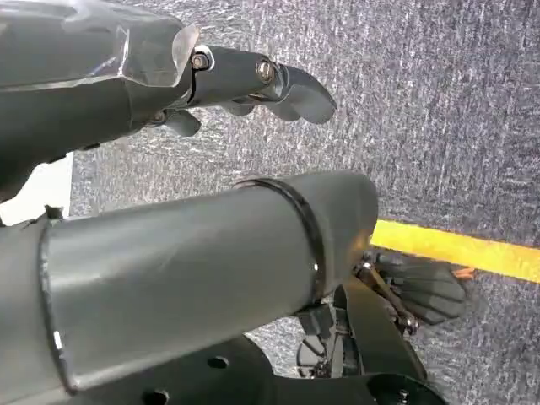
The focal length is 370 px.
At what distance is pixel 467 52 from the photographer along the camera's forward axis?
557mm

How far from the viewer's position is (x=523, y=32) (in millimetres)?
523

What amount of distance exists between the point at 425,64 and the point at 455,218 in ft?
0.790

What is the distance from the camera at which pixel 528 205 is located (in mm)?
525

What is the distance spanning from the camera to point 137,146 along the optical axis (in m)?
0.959

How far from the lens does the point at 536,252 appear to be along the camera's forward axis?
1.713 feet

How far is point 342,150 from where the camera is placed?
0.662 metres

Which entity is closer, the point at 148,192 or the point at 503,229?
the point at 503,229

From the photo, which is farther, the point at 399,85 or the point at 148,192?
the point at 148,192

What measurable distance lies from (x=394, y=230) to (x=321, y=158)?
7.07 inches

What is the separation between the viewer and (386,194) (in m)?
0.625

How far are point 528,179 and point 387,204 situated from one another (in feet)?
0.620

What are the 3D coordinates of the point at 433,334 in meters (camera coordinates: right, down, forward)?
(0.254, 0.207, 0.591)

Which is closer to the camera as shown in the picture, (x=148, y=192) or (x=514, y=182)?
(x=514, y=182)

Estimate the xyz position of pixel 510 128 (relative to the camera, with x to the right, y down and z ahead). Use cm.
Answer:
(33.2, -10.3, 53.4)

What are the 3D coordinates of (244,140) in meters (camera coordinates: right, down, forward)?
(-0.056, -0.131, 0.774)

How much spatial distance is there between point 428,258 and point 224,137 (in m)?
0.467

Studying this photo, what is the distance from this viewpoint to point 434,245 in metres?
0.588

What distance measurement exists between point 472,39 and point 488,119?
0.120 m

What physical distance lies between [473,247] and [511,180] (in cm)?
10.7

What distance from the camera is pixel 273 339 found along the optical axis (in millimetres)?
759
